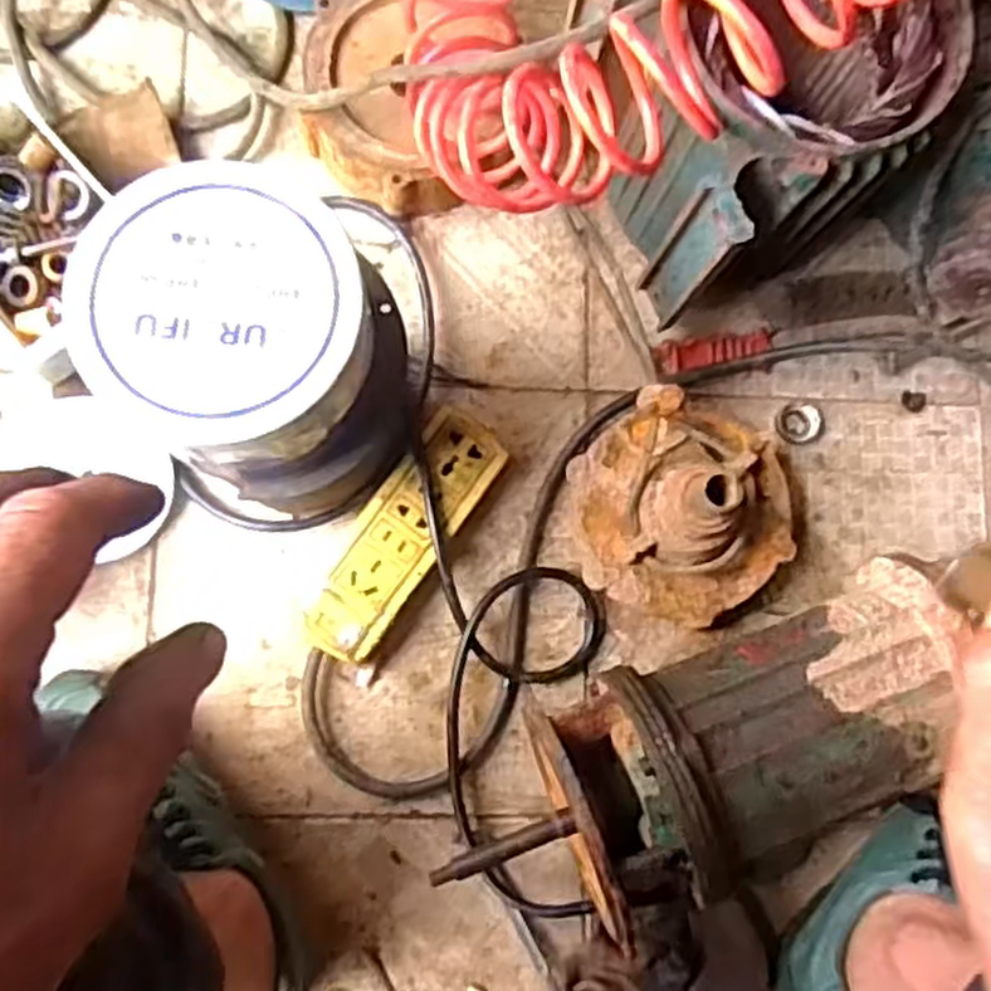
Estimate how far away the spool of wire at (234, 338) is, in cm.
44.3
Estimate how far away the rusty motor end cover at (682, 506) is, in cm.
62.0
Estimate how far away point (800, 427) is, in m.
0.69
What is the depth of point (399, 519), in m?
0.63
